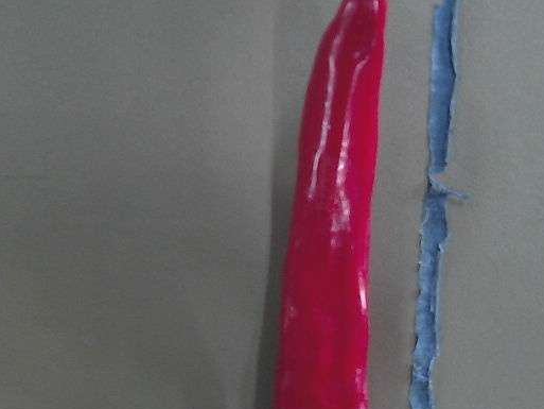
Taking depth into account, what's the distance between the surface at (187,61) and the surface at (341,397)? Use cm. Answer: About 12.5 centimetres.
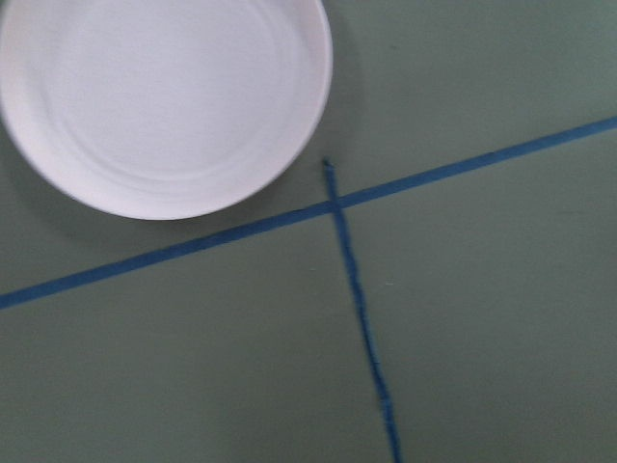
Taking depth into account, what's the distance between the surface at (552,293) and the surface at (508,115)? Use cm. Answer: About 16.1 centimetres.
